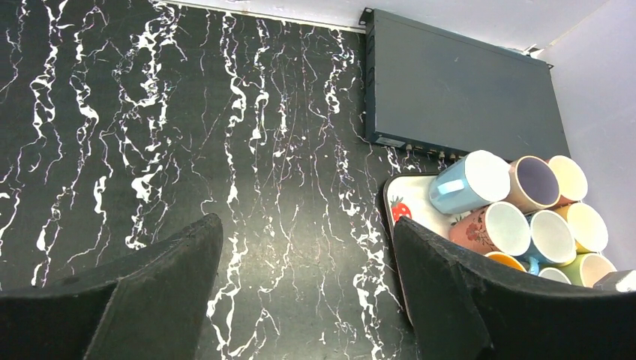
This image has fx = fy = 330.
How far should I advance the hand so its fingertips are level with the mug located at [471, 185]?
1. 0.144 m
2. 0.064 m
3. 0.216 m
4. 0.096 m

3

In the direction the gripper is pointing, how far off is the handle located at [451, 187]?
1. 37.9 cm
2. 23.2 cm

2

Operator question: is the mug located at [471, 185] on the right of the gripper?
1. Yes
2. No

1

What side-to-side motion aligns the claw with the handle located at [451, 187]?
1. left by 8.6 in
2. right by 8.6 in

2

